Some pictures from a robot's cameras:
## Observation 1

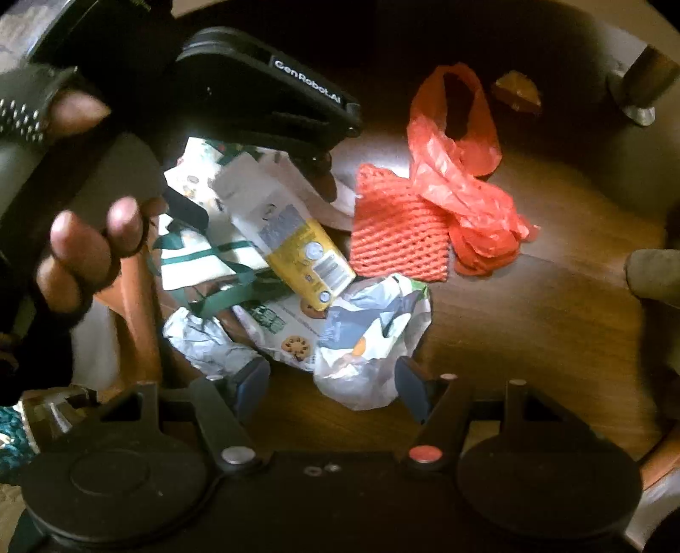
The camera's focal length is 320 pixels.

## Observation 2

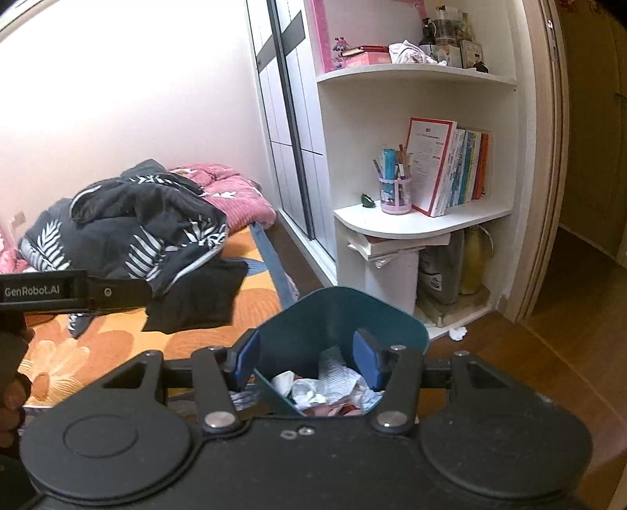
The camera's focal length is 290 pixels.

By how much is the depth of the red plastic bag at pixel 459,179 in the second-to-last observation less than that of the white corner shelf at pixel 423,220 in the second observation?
21.7 inches.
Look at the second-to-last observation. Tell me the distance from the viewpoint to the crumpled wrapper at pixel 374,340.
7.6 inches.
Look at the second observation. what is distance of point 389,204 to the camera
31.7 inches.
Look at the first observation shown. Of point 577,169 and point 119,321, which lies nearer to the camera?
Point 577,169.
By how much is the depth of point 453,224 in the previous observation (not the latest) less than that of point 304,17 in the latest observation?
14.0 inches.
